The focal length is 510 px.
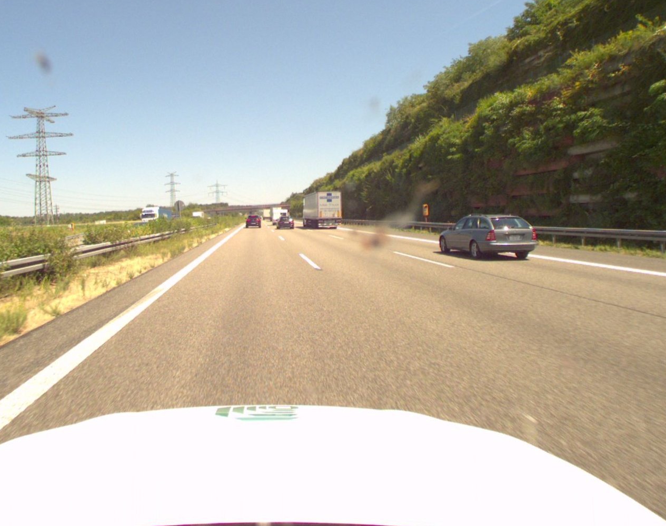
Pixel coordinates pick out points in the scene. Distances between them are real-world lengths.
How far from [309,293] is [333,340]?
3812 mm

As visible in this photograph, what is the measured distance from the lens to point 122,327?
686 centimetres

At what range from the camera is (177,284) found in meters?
11.2

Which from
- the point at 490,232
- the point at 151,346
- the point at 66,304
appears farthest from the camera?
the point at 490,232

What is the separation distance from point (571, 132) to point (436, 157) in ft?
64.7

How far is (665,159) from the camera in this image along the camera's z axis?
21781 millimetres

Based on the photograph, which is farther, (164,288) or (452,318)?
(164,288)

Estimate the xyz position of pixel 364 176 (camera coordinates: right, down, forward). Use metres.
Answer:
(4.04, -12.82, 76.47)

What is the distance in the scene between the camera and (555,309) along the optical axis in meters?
8.50

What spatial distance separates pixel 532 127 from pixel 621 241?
42.3 ft

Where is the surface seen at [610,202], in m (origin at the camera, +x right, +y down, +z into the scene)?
(11.90, -2.77, 24.71)

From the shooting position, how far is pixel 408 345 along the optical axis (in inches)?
243

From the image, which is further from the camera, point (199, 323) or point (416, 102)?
point (416, 102)

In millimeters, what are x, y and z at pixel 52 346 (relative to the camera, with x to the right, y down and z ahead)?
(-3380, 1004, 5760)

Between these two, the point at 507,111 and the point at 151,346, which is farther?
the point at 507,111

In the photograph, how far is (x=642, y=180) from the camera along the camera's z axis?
23.5 metres

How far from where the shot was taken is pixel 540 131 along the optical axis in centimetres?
3129

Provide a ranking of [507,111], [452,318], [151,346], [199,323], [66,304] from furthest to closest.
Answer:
[507,111] → [66,304] → [452,318] → [199,323] → [151,346]

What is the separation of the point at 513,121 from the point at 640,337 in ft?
99.4

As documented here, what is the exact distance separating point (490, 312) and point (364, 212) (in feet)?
225

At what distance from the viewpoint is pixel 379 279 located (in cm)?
1228

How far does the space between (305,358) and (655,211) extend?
2129 centimetres

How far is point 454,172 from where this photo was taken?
142 ft
